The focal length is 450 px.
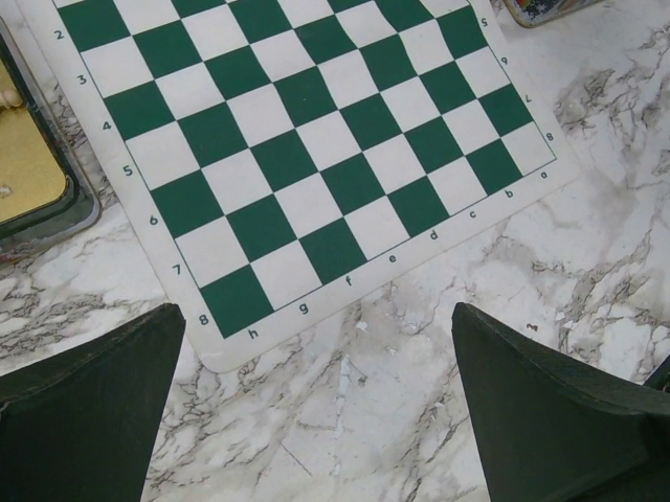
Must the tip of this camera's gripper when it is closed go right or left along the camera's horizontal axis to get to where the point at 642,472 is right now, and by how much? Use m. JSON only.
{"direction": "right", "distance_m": 0.047}

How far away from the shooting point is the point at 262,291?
1.005 ft

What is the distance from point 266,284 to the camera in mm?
308

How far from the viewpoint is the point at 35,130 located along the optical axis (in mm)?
295

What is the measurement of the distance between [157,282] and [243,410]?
0.100 m

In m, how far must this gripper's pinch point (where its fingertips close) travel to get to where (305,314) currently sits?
0.162

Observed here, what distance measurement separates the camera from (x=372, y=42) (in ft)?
1.177

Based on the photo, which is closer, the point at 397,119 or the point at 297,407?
the point at 297,407

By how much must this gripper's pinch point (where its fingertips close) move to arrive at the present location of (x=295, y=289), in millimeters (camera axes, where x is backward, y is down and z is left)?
(-162, 6, 21)

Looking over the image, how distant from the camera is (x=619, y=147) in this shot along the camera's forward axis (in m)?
0.388

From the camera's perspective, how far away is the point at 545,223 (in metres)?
0.359

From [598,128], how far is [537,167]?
7.6 centimetres

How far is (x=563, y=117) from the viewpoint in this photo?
0.383 metres

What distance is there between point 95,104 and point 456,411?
1.077ft

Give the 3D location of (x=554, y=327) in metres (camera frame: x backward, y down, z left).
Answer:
(-0.343, 0.059, -0.168)

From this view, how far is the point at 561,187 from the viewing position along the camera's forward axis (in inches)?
14.50

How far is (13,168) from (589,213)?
0.423m

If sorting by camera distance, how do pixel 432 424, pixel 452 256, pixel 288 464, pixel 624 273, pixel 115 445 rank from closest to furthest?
pixel 115 445 → pixel 288 464 → pixel 432 424 → pixel 452 256 → pixel 624 273

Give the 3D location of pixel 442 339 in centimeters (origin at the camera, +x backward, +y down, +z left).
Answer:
(-32.4, 6.4, -7.7)

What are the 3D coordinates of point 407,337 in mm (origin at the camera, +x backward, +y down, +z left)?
(-320, 61, -51)

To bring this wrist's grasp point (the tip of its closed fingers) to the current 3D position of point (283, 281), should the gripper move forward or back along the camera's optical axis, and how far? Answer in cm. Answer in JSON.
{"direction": "forward", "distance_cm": 16.1}

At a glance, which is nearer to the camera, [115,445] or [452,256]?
[115,445]

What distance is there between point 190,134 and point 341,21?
151 millimetres

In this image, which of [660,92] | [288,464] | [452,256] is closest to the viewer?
[288,464]

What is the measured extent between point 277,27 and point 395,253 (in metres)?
0.194

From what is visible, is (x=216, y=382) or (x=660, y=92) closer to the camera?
(x=216, y=382)

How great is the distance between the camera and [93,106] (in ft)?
1.014
